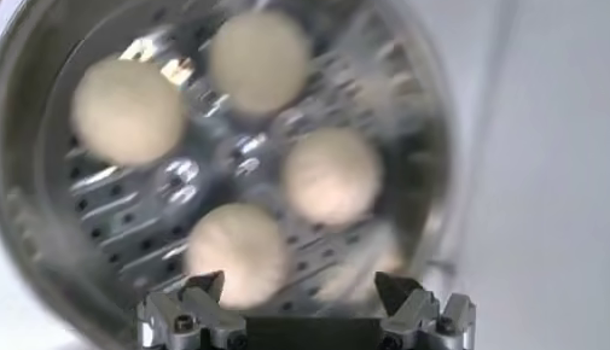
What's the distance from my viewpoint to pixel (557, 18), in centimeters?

53

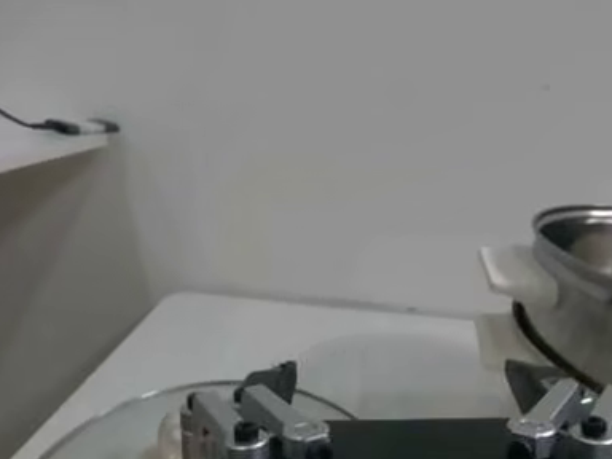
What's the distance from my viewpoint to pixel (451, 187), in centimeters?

70

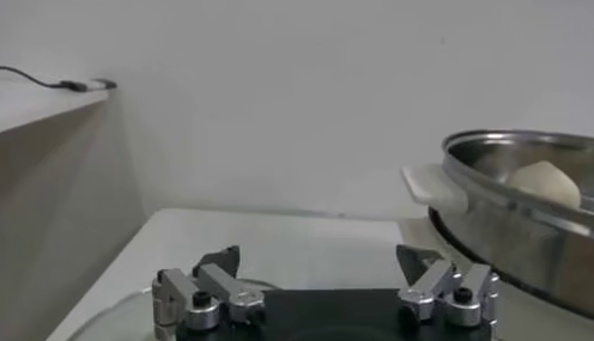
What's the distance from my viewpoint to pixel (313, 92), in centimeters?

68

